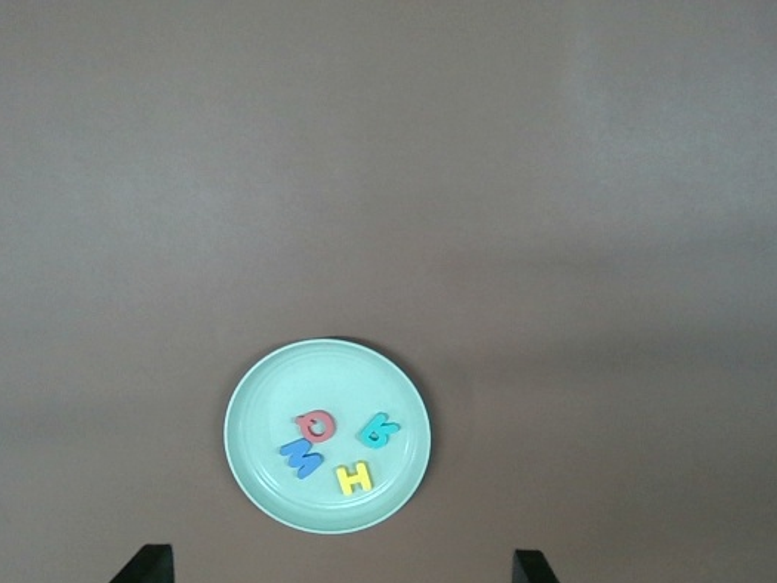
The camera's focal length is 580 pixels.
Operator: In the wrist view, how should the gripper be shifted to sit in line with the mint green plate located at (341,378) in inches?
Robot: left 1.1 inches and up 0.4 inches
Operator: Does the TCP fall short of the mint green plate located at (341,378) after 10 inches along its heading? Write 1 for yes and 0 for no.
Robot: 1
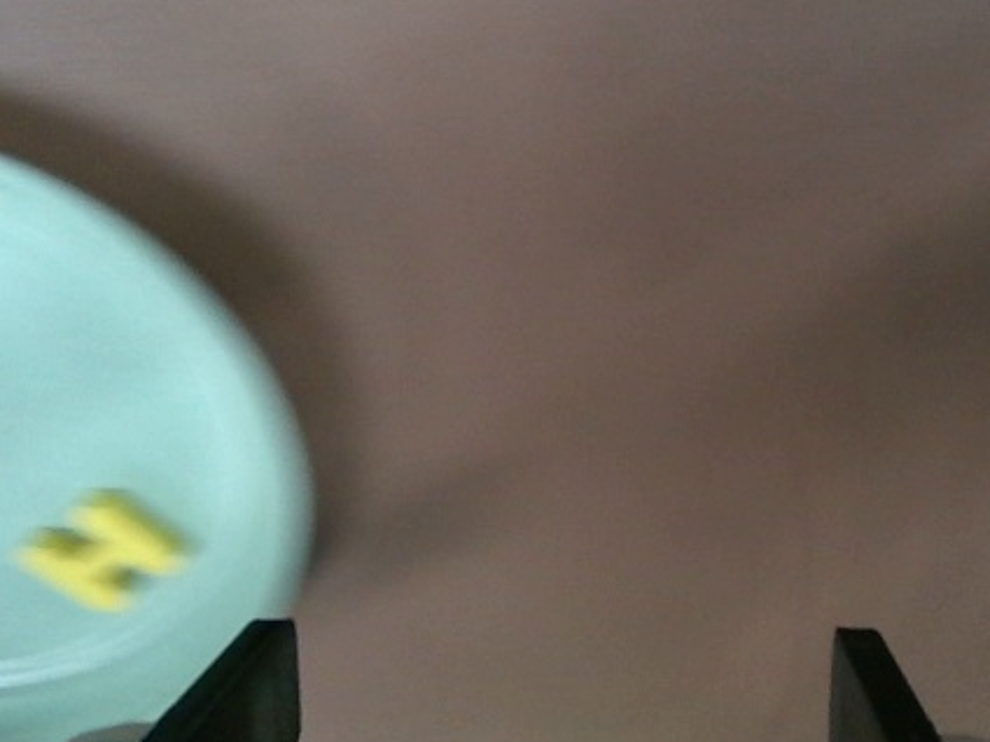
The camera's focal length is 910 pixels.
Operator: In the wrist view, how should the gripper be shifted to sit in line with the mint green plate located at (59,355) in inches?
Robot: left 5.5 inches and up 1.9 inches
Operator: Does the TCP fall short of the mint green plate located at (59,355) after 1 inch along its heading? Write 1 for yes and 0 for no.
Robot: 1
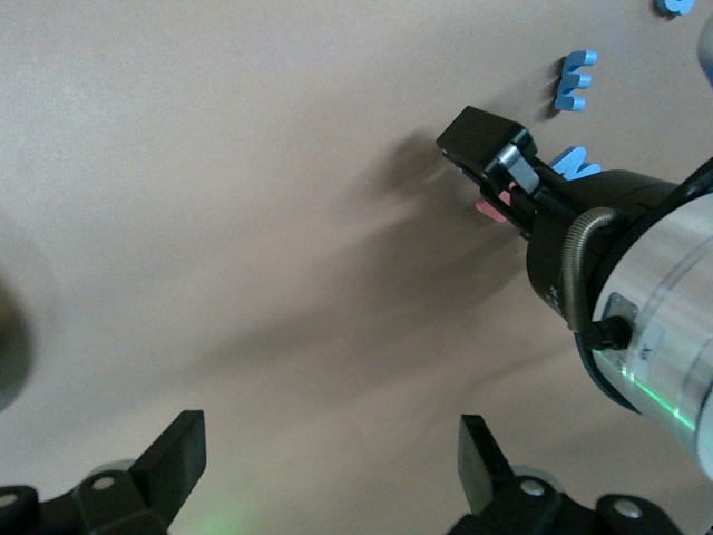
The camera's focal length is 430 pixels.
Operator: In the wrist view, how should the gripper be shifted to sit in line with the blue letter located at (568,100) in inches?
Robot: right 5.9 inches and up 6.5 inches
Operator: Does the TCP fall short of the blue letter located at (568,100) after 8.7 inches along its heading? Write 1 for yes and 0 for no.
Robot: 0
